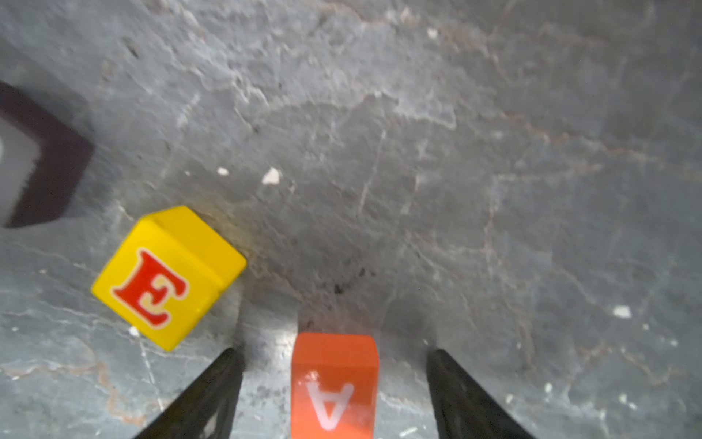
**Question:** How long is a straight line from the fingertips to the block @ [334, 391] in cm? Leave out the unit.
**Answer:** 1.9

